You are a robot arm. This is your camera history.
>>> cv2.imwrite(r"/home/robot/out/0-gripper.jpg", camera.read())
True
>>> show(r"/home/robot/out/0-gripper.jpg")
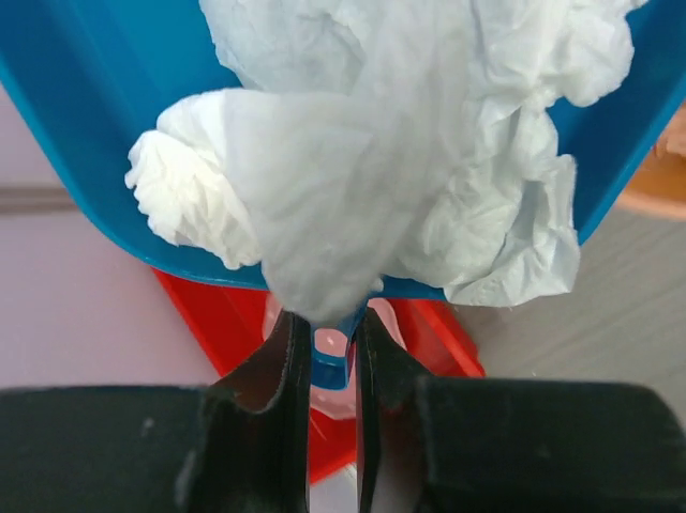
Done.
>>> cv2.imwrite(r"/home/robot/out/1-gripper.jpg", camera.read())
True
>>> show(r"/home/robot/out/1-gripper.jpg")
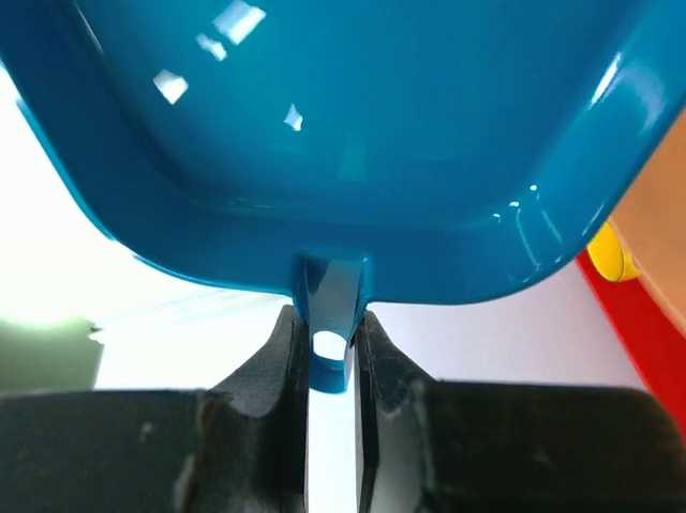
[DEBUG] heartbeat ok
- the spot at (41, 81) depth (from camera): 8 cm.
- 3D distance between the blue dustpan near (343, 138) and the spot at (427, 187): 3 cm.
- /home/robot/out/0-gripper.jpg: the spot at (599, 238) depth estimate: 39 cm.
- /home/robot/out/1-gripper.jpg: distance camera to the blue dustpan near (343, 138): 10 cm.
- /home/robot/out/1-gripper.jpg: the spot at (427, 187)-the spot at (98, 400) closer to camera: The spot at (98, 400).
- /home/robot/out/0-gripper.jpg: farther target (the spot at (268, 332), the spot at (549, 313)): The spot at (268, 332).
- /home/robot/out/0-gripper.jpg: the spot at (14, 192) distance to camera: 50 cm.
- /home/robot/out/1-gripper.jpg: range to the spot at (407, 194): 12 cm.
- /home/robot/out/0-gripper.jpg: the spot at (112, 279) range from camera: 54 cm.
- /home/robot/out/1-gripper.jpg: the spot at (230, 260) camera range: 11 cm.
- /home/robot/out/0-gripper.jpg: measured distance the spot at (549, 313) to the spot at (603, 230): 9 cm.
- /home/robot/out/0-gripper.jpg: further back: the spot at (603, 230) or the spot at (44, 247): The spot at (44, 247).
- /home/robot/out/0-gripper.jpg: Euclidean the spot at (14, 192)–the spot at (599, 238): 64 cm.
